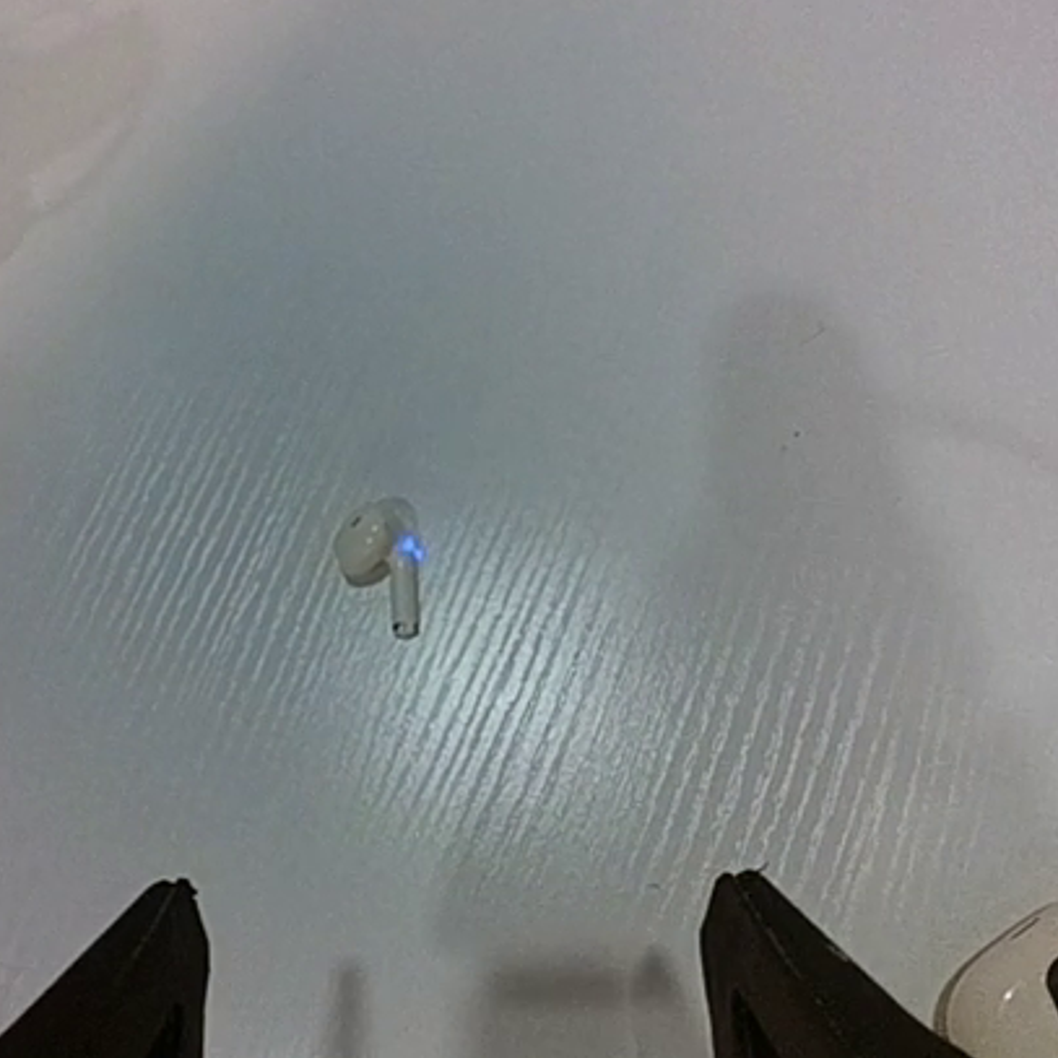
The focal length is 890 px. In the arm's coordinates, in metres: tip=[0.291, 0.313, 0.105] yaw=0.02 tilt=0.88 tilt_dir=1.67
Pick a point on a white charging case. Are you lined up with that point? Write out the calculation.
White charging case: at (1048, 1007)
Spot straight below the gripper: (495, 898)
Offset right in the picture ≈ 0.120 m
Offset up in the picture ≈ -0.040 m
Picture right, in the arm's axes = (cos(yaw), sin(yaw)) = (cos(0.02), sin(0.02)) = (1.000, 0.020)
Picture up, in the arm's axes = (-sin(yaw), cos(yaw)) = (-0.020, 1.000)
Move = offset right × picture right + offset up × picture up = 0.120 × (1.000, 0.020) + (-0.040) × (-0.020, 1.000) = (0.121, -0.038) m
Target = tip + move = (0.291, 0.313) + (0.121, -0.038) = (0.412, 0.275) m
Distance to move = √(0.121² + (-0.038)²) = 0.127 m
Lined up (within 0.02 m)? 0.127 ≥ 0.02, so no
